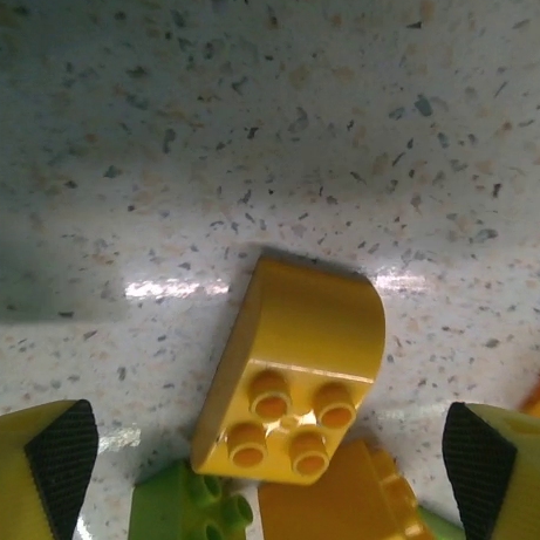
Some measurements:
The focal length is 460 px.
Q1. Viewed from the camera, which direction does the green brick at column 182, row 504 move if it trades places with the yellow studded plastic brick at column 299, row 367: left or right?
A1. right

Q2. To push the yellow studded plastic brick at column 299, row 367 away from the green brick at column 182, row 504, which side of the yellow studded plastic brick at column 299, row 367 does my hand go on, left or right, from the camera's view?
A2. left

